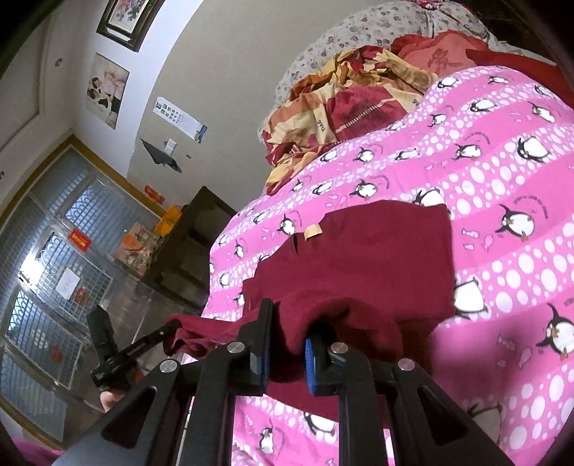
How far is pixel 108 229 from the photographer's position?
6.349ft

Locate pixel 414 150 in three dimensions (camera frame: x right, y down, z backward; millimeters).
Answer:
(242, -179, -325)

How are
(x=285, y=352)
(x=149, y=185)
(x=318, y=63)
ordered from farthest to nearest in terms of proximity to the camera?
(x=149, y=185), (x=318, y=63), (x=285, y=352)

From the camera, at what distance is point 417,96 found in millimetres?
484

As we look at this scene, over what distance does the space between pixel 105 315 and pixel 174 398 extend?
1.134ft

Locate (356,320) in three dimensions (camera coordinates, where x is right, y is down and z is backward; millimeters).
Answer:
(38, 37, -104)

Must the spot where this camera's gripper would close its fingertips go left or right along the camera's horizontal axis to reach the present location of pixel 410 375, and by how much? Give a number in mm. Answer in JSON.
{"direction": "right", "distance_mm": 43}

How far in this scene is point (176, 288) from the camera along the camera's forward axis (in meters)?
2.192

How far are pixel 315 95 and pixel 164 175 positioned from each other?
1839 mm

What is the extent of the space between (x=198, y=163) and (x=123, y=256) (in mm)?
1269

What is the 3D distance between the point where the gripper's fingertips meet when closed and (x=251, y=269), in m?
0.442

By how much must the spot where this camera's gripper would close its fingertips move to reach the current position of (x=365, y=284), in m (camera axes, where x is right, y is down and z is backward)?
(0.104, 0.011, -0.139)

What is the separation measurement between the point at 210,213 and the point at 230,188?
0.415m

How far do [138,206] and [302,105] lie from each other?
240.1 cm

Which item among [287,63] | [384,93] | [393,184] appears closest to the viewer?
[393,184]

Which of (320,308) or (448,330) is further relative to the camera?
(448,330)

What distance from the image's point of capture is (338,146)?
543mm

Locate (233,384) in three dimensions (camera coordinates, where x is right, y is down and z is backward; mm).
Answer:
(-17, 48, -64)

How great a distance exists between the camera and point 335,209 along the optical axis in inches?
14.74

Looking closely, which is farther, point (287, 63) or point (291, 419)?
point (287, 63)

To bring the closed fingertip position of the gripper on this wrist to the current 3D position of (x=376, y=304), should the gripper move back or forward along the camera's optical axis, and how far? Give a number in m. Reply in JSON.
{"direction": "forward", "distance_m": 0.108}

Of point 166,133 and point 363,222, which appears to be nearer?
point 363,222

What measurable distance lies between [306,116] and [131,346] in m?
0.835

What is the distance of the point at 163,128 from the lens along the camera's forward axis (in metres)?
1.489

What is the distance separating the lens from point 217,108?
128.5 centimetres

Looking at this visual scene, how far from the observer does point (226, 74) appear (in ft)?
3.477

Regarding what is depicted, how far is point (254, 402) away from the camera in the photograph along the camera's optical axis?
1.010 feet
